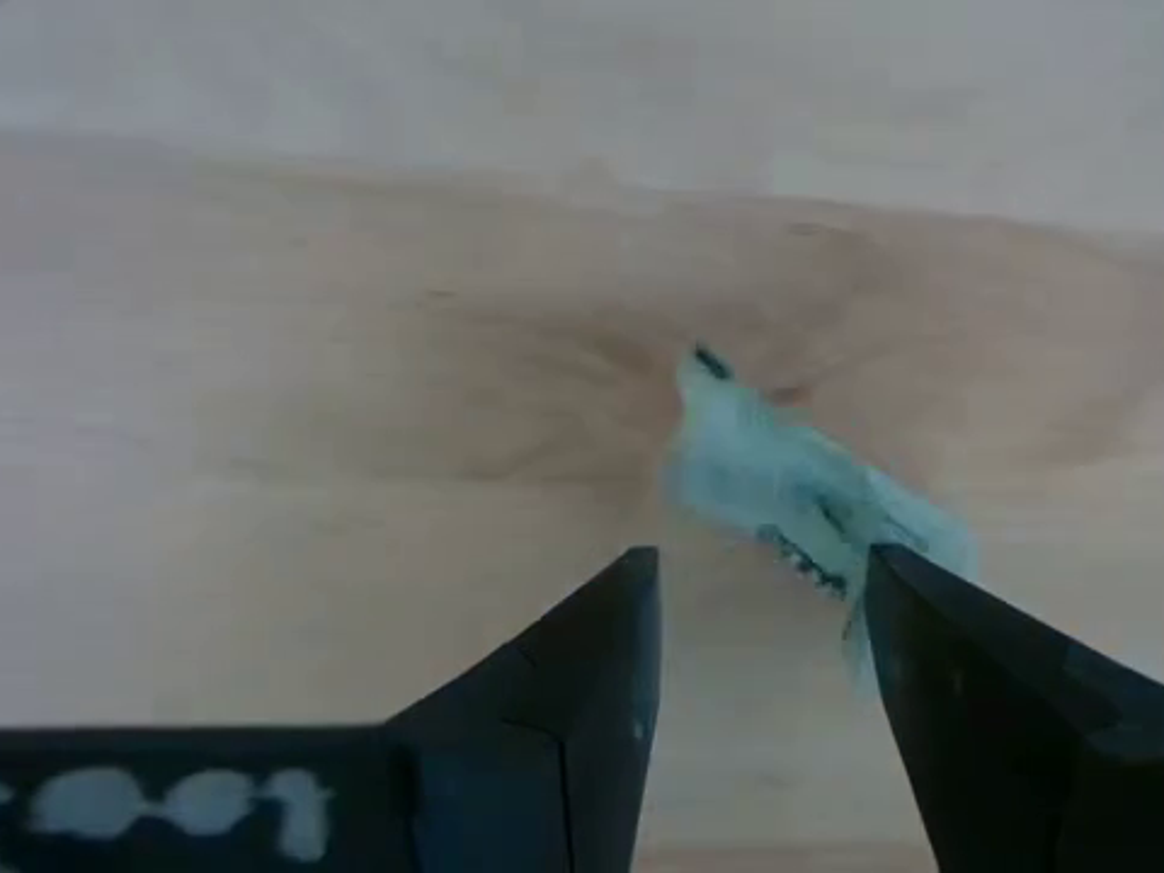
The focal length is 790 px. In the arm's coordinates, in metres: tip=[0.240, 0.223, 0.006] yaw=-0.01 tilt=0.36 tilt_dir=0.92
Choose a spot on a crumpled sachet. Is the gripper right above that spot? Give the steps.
Crumpled sachet: pixel (799, 493)
Where the gripper would land: (747, 561)
Error right in the image ≈ 0.006 m
Error up in the image ≈ 0.011 m
Image right, in the arm's axes = (cos(yaw), sin(yaw)) = (cos(-0.01), sin(-0.01)) = (1.000, -0.010)
Image up, in the arm's axes = (-sin(yaw), cos(yaw)) = (0.010, 1.000)
Move = error right × image right + error up × image up = 0.006 × (1.000, -0.010) + 0.011 × (0.010, 1.000) = (0.006, 0.011) m
Goal = tip + move = (0.240, 0.223) + (0.006, 0.011) = (0.246, 0.234) m
Length of the move = √(0.006² + 0.011²) = 0.013 m
Lined up (within 0.02 m)? 0.013 < 0.02, so yes
